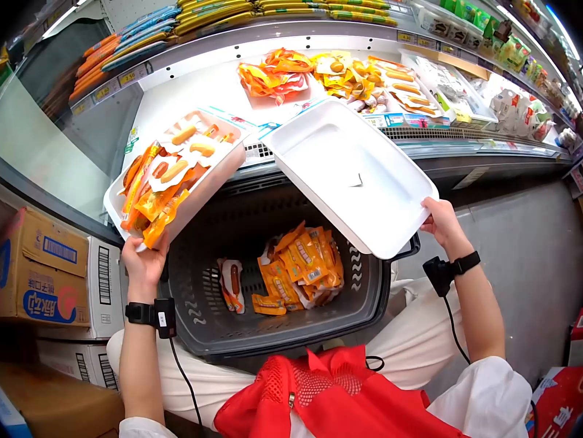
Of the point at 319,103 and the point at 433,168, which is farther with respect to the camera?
the point at 433,168

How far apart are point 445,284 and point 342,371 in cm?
24.3

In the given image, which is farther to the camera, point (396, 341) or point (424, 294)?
point (424, 294)

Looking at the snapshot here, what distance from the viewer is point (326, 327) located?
40.4 cm

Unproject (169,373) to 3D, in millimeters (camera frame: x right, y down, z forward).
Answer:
(-212, 262, 277)

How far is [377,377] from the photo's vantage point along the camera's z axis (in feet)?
0.859

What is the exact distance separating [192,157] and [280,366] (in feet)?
1.404

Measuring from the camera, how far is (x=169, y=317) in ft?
0.992

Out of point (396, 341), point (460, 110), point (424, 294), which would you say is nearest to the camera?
point (396, 341)

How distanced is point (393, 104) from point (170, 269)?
2.522 ft

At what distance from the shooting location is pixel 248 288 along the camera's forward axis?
749 millimetres

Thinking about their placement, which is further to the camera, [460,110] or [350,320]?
[460,110]

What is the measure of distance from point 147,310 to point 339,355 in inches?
14.90

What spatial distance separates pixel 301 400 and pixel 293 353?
0.221 meters

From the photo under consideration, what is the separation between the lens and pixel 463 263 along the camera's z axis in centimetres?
28.7

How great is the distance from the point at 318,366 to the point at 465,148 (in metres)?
0.831

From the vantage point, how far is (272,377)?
0.292m

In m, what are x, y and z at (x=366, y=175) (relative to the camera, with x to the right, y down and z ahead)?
(0.168, -0.099, 0.482)

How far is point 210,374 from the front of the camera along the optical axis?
32.0cm

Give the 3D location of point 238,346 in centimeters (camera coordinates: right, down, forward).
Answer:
(-10.4, 24.7, 38.2)

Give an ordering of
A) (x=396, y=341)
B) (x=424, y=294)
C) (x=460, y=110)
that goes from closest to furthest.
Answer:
(x=396, y=341)
(x=424, y=294)
(x=460, y=110)

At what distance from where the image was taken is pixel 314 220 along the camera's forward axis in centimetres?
69.9

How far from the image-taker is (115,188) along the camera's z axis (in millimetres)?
390
